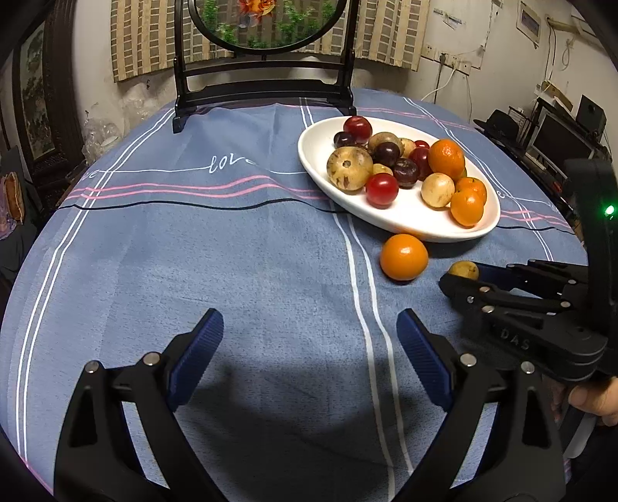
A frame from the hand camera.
Query: Camera-to-pixel <272, 123> range? [mm] Return JSON.
Result: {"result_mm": 345}
Query: For this image, is pixel <272, 177> less than 600 millimetres away from the camera? Return JSON.
Result: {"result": true}
Query: Pick the farther one: pixel <150, 253> or pixel <496, 254>. Return JSON.
Result: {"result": "pixel <496, 254>"}
Query: Camera distance of pixel <246, 255>? [mm] Return JSON.
Result: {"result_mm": 180}
Query: I'd like the distance from the camera to pixel <358, 258>. [mm] Return JSON.
Result: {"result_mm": 181}
Query: Pixel <327, 149> — depth? [mm] Return JSON.
Result: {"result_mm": 282}
